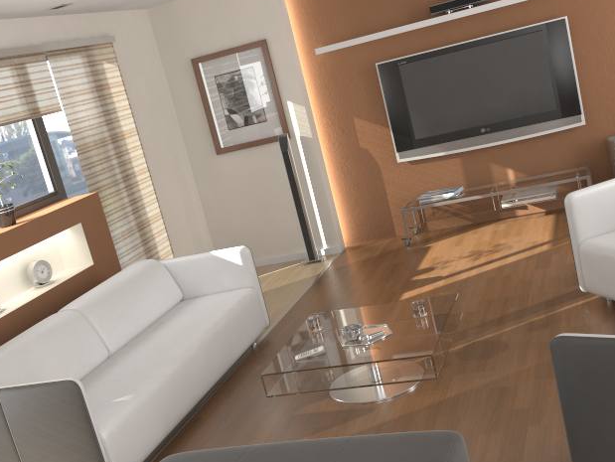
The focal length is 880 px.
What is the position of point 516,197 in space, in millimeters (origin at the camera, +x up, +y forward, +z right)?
(277, 7365, 1728)

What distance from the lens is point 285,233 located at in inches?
321

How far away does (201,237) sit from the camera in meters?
8.20

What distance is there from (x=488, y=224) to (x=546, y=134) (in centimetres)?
89

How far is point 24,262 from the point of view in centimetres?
598

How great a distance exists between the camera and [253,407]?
487cm

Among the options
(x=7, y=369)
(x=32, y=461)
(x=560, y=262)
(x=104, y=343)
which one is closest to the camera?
(x=32, y=461)

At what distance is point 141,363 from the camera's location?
4889 mm

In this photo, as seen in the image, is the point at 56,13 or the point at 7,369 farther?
the point at 56,13

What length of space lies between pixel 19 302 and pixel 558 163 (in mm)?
4525

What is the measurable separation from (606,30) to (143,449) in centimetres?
503

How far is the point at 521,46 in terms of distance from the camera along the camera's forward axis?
728 cm

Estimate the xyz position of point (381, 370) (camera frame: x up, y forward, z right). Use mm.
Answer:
(-707, 4460, 373)

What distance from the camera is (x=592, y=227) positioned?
5140 mm

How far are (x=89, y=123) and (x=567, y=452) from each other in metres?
4.52

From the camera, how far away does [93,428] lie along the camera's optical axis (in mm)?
3982

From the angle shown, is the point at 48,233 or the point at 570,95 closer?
the point at 48,233

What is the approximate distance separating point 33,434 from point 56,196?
2812 millimetres

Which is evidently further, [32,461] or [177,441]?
[177,441]

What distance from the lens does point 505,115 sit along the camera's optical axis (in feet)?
24.5

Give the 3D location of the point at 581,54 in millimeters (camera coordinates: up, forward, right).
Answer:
(1426, 7247, 2215)

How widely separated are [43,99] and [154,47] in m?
1.96

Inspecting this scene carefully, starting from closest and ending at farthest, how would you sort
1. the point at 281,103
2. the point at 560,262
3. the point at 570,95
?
the point at 560,262
the point at 570,95
the point at 281,103
